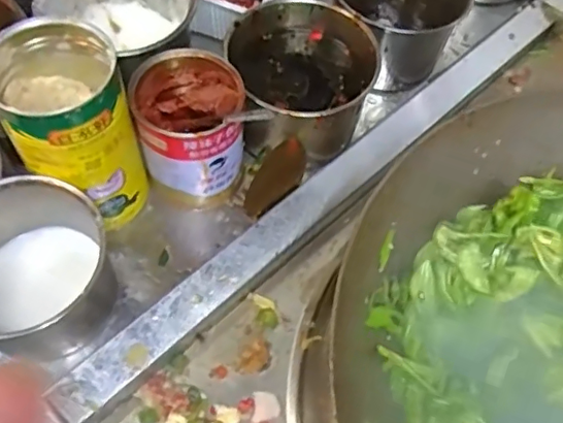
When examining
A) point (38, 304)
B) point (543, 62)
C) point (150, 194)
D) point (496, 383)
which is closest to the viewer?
point (496, 383)

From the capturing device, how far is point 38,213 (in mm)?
539

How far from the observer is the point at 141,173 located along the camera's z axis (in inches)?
22.30

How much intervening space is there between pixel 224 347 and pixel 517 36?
524 millimetres

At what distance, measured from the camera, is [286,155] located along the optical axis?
1.879 feet

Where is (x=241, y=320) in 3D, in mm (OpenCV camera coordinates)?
(-40, 109, 587)

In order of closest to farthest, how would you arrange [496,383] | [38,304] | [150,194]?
1. [496,383]
2. [38,304]
3. [150,194]

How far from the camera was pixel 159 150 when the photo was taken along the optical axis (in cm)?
51.4

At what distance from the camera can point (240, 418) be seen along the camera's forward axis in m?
0.537

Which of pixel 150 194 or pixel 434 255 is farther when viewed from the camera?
pixel 150 194

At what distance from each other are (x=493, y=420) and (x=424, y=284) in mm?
123

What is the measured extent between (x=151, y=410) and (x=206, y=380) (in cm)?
5.8

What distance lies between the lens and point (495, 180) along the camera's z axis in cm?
53.6

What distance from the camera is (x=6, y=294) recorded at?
1.724 feet

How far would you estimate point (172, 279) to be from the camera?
1.851ft

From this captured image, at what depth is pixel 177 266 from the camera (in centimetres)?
57.0

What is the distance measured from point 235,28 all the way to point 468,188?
0.275 metres

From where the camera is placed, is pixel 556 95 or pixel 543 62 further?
pixel 543 62

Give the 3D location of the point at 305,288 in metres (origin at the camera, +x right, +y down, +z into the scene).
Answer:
(0.025, 0.079, 0.599)

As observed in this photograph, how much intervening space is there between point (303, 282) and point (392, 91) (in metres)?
0.252

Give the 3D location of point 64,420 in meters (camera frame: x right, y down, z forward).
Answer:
(-0.180, 0.173, 0.488)

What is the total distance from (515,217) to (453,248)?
0.059 metres
